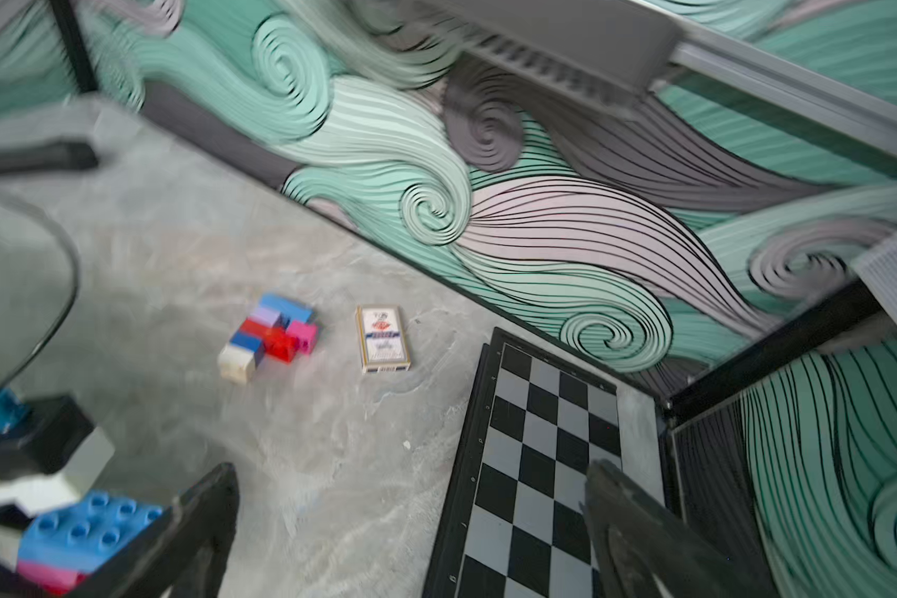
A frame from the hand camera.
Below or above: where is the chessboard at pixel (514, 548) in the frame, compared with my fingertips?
In the frame, the chessboard at pixel (514, 548) is below the fingertips.
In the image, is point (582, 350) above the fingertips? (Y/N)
Y.
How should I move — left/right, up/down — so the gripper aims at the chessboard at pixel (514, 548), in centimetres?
Translate 9.7 centimeters to the right and 26.4 centimeters down.
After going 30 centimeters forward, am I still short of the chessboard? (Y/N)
N.
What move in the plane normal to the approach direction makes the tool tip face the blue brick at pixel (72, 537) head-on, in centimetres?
Adjust 20.3 centimeters to the left and 13.8 centimeters down.
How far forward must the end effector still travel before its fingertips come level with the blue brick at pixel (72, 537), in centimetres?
Still 6.1 centimeters.
